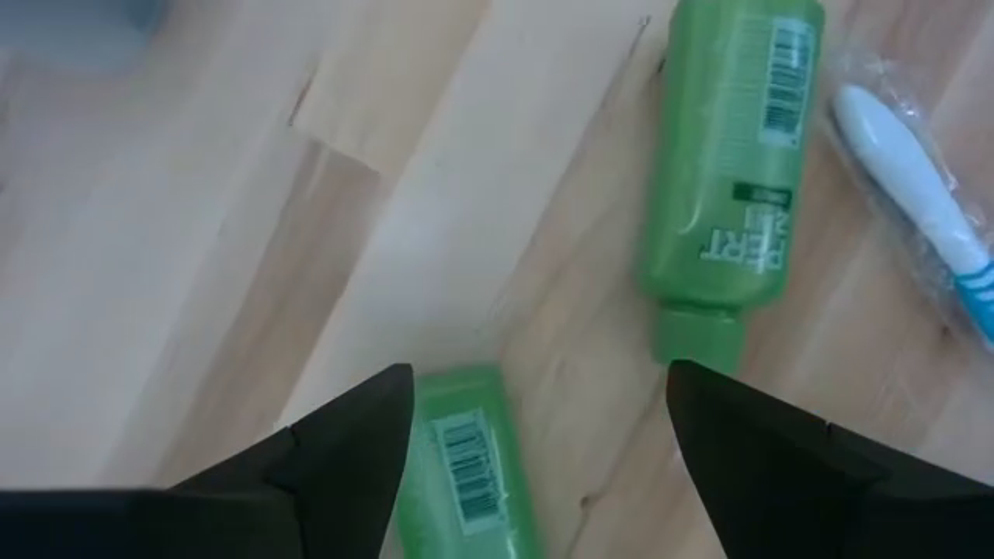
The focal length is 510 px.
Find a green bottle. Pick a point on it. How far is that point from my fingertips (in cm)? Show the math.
Where the fingertips would meet: at (546, 372), depth ≈ 11.0 cm
Green bottle: at (740, 70), depth ≈ 12.4 cm
Forward = object depth − fingertip depth = 12.4 − 11.0 = 1.4 cm
Right of the fingertips ≈ 5.0 cm
Down from the fingertips ≈ -7.2 cm
Total distance = √(forward² + right² + down²) = √(1.4² + 5.0² + (-7.2)²) = 8.9 cm
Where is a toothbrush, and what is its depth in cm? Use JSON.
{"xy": [889, 149], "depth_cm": 14.0}
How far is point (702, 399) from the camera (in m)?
0.09
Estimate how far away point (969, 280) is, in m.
0.14
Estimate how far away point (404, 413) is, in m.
0.10
